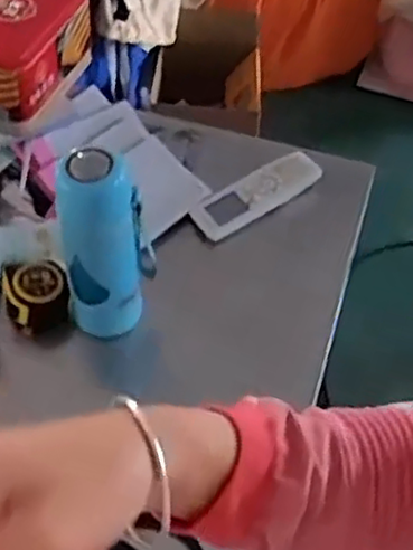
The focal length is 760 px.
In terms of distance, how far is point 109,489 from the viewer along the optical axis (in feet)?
0.919

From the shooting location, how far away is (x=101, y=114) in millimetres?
906

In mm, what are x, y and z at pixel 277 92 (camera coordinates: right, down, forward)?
(196, -503, 2055)

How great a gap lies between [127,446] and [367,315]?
1.313 metres

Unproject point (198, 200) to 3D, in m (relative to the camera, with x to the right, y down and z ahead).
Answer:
(-0.009, -0.086, 0.874)

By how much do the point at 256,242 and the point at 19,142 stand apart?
0.295 meters

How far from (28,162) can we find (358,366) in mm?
855

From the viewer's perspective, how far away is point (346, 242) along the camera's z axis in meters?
0.891

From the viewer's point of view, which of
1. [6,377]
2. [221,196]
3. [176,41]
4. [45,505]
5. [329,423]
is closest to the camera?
[45,505]

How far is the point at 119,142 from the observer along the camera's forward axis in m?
0.911

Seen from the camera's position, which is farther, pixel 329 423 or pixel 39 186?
pixel 39 186

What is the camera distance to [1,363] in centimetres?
77.0

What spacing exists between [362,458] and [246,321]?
0.518m

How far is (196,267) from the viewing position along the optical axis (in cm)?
86.3

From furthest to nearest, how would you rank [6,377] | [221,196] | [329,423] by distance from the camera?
1. [221,196]
2. [6,377]
3. [329,423]

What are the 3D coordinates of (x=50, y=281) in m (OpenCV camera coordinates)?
(-0.156, 0.006, 0.763)

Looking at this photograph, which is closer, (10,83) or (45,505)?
(45,505)

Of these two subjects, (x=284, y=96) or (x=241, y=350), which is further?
(x=284, y=96)

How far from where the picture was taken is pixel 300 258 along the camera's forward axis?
0.881 metres

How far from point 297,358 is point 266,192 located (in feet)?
0.660

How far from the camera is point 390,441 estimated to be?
400mm

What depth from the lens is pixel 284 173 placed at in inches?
34.83

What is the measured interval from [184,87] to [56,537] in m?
1.455
